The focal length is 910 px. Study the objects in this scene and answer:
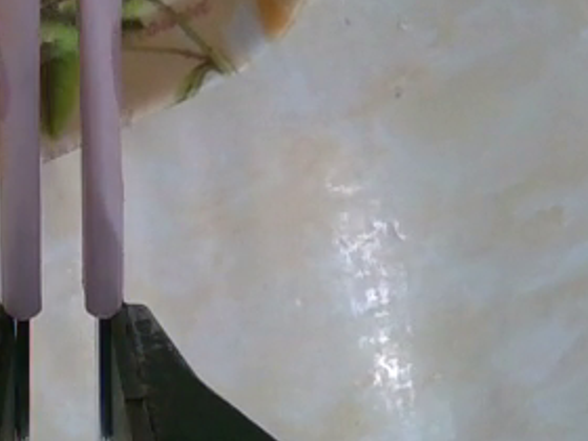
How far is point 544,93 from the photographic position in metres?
0.197

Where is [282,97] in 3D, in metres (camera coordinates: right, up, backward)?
(-0.003, 0.024, -0.179)

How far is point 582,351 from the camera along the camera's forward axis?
253 millimetres

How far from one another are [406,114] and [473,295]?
58 mm

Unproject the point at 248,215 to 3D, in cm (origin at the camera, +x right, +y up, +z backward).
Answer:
(-1.0, 0.1, -19.4)

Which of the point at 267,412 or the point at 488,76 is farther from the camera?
the point at 267,412

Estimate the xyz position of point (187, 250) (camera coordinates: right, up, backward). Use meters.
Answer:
(-0.023, -0.007, -0.196)

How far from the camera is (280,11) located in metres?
0.149

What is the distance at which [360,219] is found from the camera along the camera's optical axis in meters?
0.204

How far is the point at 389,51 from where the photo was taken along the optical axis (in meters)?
0.180

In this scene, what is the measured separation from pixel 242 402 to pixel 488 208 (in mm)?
75

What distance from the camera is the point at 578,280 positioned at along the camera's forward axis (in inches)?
9.26

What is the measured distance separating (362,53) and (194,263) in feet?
0.188

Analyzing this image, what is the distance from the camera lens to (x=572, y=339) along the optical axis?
24.9 cm

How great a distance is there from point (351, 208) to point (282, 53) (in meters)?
0.043

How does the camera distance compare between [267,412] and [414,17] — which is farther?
[267,412]

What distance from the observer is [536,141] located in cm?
20.4

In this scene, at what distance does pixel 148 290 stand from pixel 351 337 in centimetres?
5.4

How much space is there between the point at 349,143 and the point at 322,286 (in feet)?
0.126

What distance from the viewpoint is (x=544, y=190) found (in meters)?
0.214
